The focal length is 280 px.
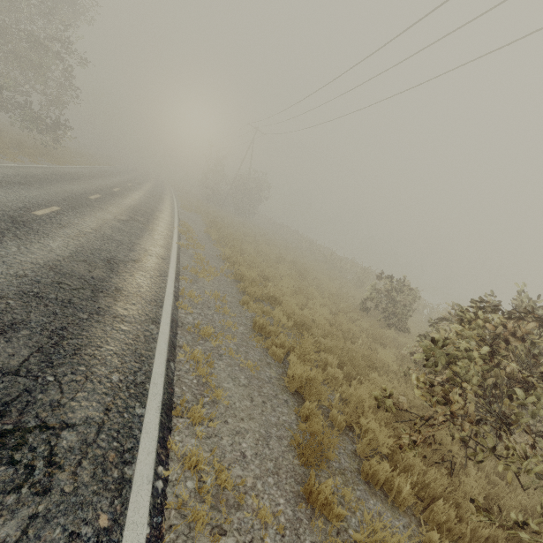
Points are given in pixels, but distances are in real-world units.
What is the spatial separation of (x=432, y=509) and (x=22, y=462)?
4.48 meters

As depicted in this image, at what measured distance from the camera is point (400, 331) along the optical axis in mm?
11751

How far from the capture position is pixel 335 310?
37.0 ft

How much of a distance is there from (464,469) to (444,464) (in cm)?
56

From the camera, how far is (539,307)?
5909mm

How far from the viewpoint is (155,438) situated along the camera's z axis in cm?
297

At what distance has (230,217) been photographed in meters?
29.8

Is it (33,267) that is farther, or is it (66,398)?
(33,267)

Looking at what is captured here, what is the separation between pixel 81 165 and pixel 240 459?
2730 centimetres

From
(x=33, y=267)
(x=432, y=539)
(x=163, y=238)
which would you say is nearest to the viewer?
(x=432, y=539)

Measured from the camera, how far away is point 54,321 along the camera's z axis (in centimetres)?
388

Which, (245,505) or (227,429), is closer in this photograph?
(245,505)

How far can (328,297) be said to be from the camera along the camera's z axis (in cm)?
1204

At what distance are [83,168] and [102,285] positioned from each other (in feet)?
68.5

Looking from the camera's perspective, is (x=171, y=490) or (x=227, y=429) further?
(x=227, y=429)

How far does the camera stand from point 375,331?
30.4 ft

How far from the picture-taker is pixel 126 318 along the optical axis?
4.74m

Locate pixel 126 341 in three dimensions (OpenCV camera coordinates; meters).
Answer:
(-2.13, 1.03, 4.19)

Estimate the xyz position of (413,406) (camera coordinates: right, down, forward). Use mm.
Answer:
(3108, 2946, 6204)

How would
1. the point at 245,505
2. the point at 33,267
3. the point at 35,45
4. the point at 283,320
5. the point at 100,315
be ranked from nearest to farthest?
the point at 245,505 < the point at 100,315 < the point at 33,267 < the point at 283,320 < the point at 35,45
